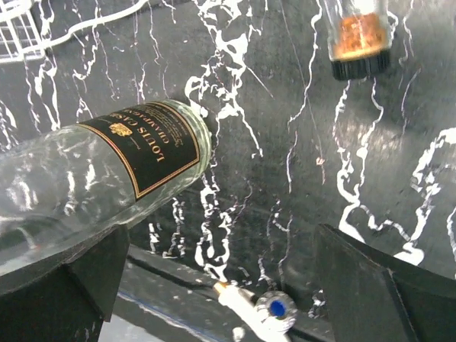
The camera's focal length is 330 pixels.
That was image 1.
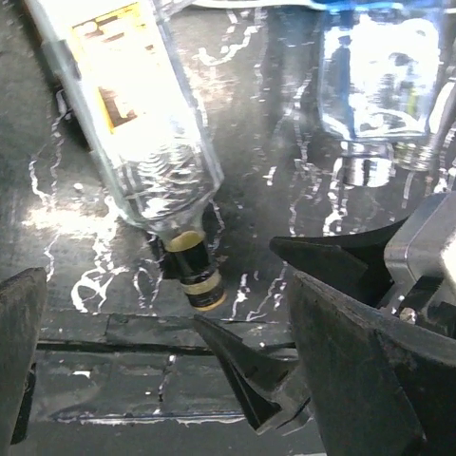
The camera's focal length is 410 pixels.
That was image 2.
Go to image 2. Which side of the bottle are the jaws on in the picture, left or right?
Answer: right
